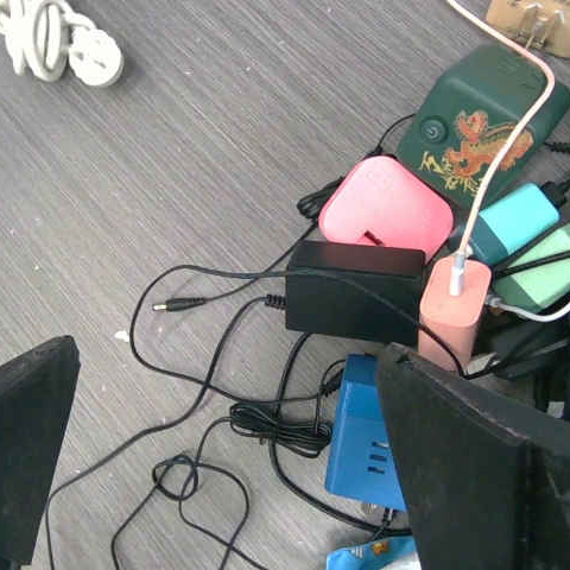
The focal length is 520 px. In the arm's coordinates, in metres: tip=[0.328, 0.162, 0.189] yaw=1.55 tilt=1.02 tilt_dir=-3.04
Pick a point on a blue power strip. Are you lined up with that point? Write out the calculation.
Blue power strip: pixel (361, 477)
Where the gripper would land if lowered vertically: (285, 356)
Error right in the image ≈ 0.042 m
Error up in the image ≈ -0.058 m
Image right, in the arm's axes = (cos(yaw), sin(yaw)) = (cos(1.55), sin(1.55)) = (0.021, 1.000)
Image up, in the arm's axes = (-sin(yaw), cos(yaw)) = (-1.000, 0.021)
Move = error right × image right + error up × image up = 0.042 × (0.021, 1.000) + (-0.058) × (-1.000, 0.021) = (0.059, 0.041) m
Target = tip + move = (0.328, 0.162) + (0.059, 0.041) = (0.387, 0.203) m
Length of the move = √(0.059² + 0.041²) = 0.072 m
Lined up (within 0.02 m)? 0.072 ≥ 0.02, so no
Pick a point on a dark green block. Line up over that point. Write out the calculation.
Dark green block: pixel (491, 86)
Where the gripper would land if lowered vertically: (285, 356)
Error right in the image ≈ 0.105 m
Error up in the image ≈ 0.123 m
Image right, in the arm's axes = (cos(yaw), sin(yaw)) = (cos(1.55), sin(1.55)) = (0.021, 1.000)
Image up, in the arm's axes = (-sin(yaw), cos(yaw)) = (-1.000, 0.021)
Move = error right × image right + error up × image up = 0.105 × (0.021, 1.000) + 0.123 × (-1.000, 0.021) = (-0.121, 0.108) m
Target = tip + move = (0.328, 0.162) + (-0.121, 0.108) = (0.207, 0.270) m
Length of the move = √((-0.121)² + 0.108²) = 0.162 m
Lined up before moving (within 0.02 m)? 0.162 ≥ 0.02, so no
